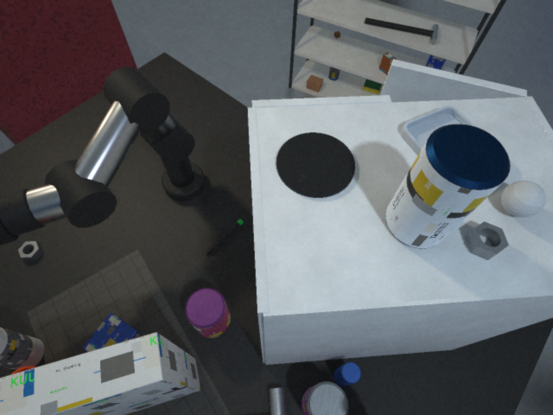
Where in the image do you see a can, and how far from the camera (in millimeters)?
[446, 184], 276 millimeters

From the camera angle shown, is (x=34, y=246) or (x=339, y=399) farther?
(x=34, y=246)

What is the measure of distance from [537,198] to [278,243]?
0.879 ft

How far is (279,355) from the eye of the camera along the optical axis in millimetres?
596

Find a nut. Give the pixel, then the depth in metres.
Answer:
(490, 234), 0.372 metres

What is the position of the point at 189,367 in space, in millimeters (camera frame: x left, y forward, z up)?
(153, 623, -281)

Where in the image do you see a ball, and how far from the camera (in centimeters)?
(523, 199), 36.4 centimeters

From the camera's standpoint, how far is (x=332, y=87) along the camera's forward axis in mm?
1995

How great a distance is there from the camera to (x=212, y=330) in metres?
0.663

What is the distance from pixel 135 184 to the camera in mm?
905

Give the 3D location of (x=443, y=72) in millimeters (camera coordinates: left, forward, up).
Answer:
(-241, 509, 195)

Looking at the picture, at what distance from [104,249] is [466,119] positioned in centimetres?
76.4

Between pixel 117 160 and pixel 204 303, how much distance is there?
296 millimetres

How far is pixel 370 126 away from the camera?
17.88 inches

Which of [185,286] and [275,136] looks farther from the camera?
[185,286]

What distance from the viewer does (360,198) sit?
1.313 feet

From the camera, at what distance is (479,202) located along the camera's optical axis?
290mm

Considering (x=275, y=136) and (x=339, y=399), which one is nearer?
(x=275, y=136)

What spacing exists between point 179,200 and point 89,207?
308 millimetres

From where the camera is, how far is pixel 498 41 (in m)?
2.257
